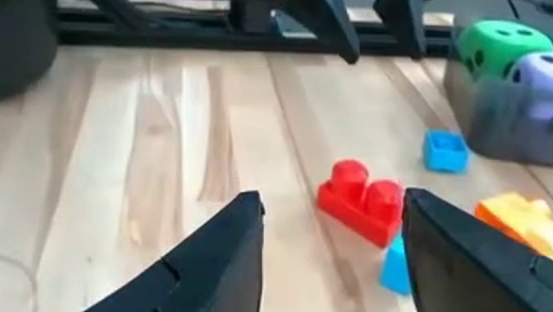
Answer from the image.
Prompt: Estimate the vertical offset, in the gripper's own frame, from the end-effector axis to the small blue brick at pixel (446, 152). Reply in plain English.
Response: In the gripper's own frame, the vertical correction needed to align with the small blue brick at pixel (446, 152) is 12.3cm down.

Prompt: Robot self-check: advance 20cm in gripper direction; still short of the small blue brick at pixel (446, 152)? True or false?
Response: True.

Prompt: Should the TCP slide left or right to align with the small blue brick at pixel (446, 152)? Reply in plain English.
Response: To grasp the small blue brick at pixel (446, 152), the jaws have to slide right.

